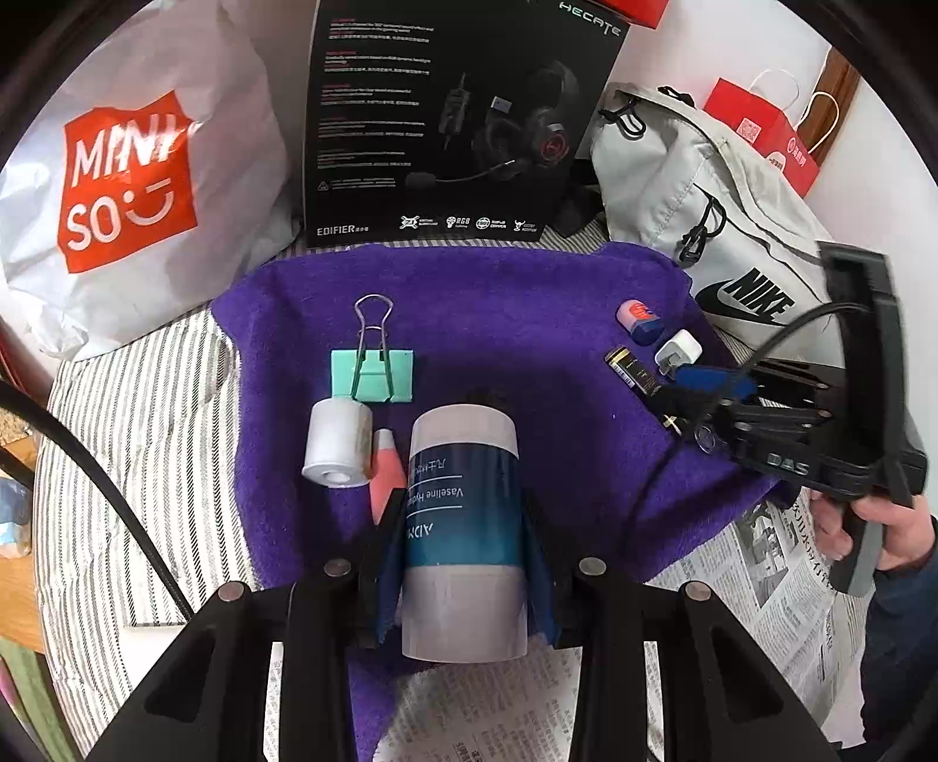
[request] I'm curious how wide the blue-and-white Vaseline tube is. A rough figure will do.
[reply] 0.03 m wide.
[request] What's the range from the camera to the blue-and-white Vaseline tube? A rough figure will do.
[reply] Looks like 0.08 m.
[request] What's the camera depth reading for the black headset box? A rough figure will do.
[reply] Depth: 0.18 m.
